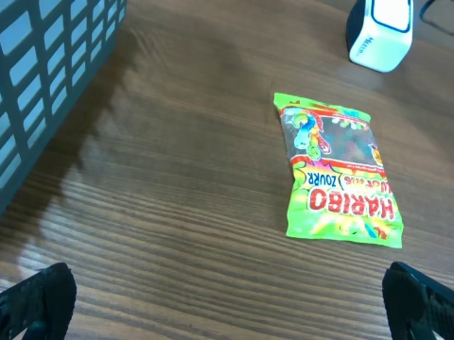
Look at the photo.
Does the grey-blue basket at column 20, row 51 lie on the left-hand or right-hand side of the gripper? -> left
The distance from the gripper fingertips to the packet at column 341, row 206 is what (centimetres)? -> Something like 24.9 cm.
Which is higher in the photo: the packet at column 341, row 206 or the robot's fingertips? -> In the photo, the packet at column 341, row 206 appears higher than the robot's fingertips.
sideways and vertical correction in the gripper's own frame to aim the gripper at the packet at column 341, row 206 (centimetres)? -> The gripper should go 11.3 cm right and 10.1 cm down.
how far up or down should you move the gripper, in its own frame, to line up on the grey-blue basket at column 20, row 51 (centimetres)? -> Shift 5.7 cm up.
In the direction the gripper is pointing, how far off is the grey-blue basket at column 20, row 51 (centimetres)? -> Estimated 11.3 cm.
